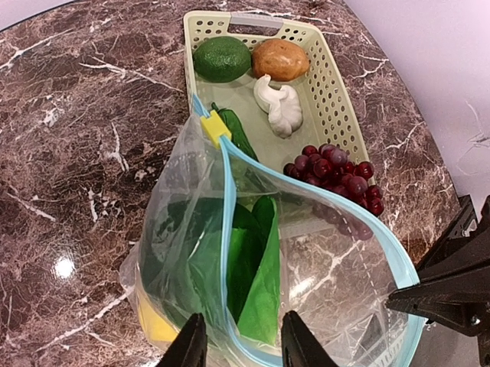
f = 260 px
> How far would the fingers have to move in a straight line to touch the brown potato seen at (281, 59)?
13.6 inches
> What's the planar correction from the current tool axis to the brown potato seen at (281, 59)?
2.2 inches to the right, 4.4 inches up
